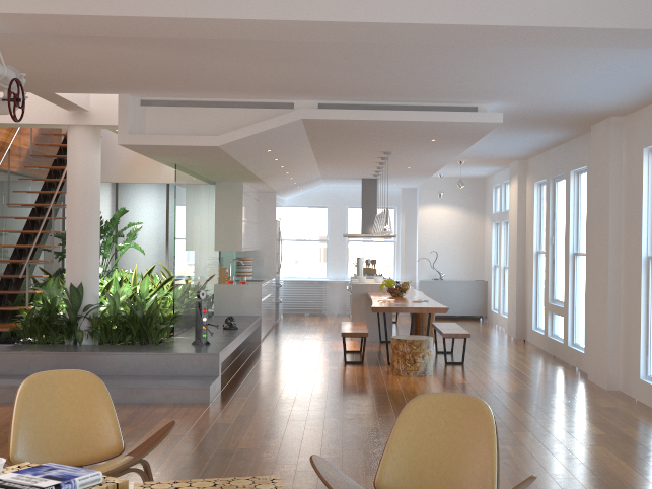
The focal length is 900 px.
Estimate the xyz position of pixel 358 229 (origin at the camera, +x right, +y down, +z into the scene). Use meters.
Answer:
(0.66, -0.30, 18.09)

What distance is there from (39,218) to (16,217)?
0.26 metres

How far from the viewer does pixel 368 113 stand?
8015mm

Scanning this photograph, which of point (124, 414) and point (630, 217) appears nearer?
point (124, 414)

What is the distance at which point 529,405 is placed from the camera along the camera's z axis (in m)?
7.90

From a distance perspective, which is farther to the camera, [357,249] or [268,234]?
[357,249]

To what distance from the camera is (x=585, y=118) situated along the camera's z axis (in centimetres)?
886

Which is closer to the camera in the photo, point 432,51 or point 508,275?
point 432,51

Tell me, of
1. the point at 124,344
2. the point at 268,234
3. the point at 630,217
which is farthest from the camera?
the point at 268,234

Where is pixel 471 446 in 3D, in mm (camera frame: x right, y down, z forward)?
(644, 899, 3958)

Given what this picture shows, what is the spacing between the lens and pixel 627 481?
5.35m

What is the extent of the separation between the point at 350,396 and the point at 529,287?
551cm

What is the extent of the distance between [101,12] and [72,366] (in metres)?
4.54

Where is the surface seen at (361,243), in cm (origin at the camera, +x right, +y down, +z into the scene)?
(72, -1, 1805)

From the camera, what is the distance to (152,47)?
6057mm

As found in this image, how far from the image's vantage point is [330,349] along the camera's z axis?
39.4 ft

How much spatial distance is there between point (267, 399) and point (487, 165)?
754cm

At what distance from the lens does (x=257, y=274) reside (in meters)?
15.4

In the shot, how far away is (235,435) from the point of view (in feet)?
21.8

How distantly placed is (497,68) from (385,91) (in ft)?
4.41

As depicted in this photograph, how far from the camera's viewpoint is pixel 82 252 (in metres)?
9.22

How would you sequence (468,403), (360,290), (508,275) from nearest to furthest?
(468,403) → (360,290) → (508,275)

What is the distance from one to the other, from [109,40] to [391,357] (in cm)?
508
